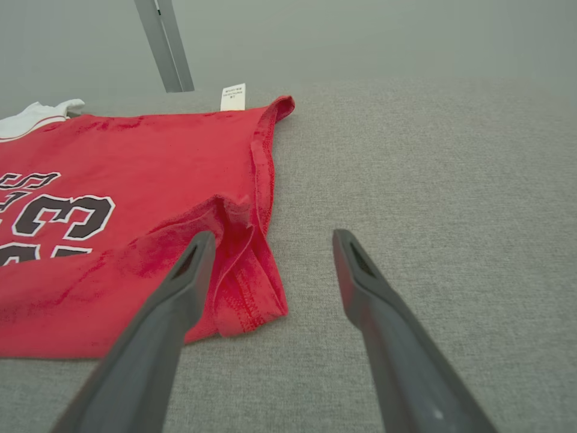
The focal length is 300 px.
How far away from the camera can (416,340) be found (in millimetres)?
69

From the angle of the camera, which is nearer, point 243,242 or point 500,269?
point 243,242

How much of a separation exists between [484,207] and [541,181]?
63 mm

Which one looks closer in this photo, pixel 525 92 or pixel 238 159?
pixel 238 159

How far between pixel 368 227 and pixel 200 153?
162 mm

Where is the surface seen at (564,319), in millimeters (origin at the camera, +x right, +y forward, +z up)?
(151, 170, -57)

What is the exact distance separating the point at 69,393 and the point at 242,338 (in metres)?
0.10

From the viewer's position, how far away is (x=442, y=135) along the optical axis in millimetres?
286

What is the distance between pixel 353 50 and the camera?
652mm

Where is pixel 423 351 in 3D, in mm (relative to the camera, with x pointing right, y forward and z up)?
(29, 66, -29)

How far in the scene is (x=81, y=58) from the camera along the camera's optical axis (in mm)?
651

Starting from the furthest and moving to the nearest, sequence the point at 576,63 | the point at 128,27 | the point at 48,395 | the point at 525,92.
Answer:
1. the point at 576,63
2. the point at 128,27
3. the point at 525,92
4. the point at 48,395

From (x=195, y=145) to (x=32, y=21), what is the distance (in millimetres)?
681

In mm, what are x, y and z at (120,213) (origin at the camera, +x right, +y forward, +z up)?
(-131, 221, 2)

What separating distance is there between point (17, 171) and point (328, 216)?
11.94 inches

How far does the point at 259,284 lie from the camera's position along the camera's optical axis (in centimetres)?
16.9

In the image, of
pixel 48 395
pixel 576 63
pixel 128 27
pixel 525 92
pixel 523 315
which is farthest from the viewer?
pixel 576 63

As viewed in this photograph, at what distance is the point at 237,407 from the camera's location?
0.473 feet

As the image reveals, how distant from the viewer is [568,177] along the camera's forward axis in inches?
9.71

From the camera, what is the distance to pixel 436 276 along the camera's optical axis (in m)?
0.19

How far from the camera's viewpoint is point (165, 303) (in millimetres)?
73

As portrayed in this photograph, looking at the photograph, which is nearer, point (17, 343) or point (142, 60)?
point (17, 343)

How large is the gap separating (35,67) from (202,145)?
2.391 feet
